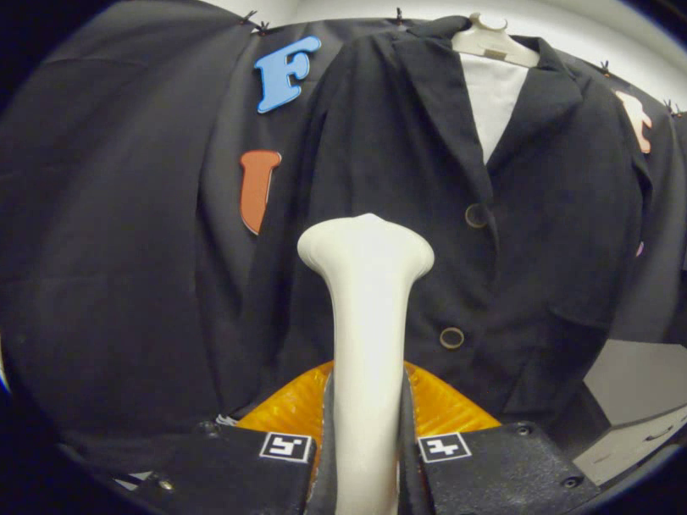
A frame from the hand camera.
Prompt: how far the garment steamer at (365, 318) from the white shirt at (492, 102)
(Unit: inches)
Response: approximately 9.9 in

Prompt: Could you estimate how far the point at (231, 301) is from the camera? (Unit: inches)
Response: approximately 35.8 in

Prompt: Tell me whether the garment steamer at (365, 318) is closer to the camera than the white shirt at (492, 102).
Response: yes

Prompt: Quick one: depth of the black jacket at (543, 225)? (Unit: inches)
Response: approximately 7.5 in

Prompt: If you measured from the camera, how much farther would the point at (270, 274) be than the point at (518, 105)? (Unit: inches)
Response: approximately 3.9 in

